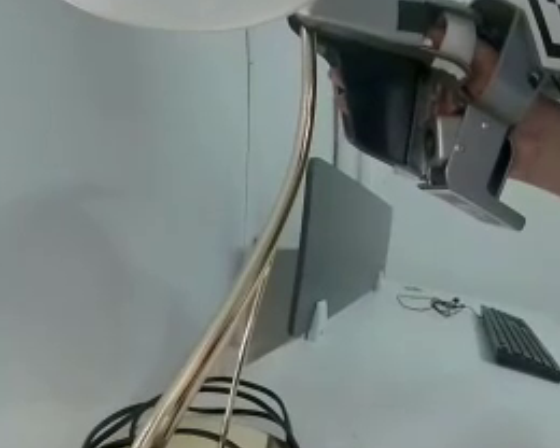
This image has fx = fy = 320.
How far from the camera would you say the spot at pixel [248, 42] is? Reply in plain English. Around 50.9 cm.
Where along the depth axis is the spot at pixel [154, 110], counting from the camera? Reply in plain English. Approximately 31.8 cm.
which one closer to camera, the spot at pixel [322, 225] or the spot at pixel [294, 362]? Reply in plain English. The spot at pixel [294, 362] is nearer the lens.
